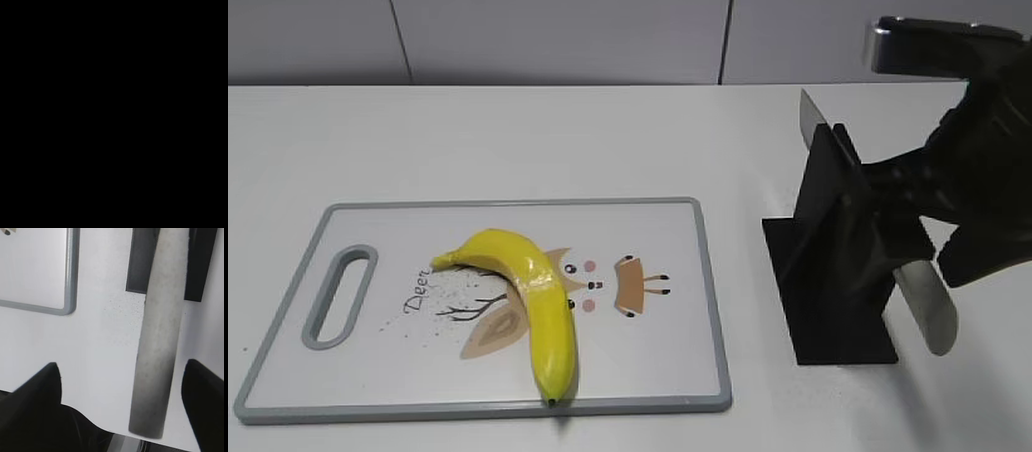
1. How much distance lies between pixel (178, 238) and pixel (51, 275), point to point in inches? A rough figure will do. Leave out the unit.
7
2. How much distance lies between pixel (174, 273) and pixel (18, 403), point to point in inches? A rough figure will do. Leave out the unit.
3
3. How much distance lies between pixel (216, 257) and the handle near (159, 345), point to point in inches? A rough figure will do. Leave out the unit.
6
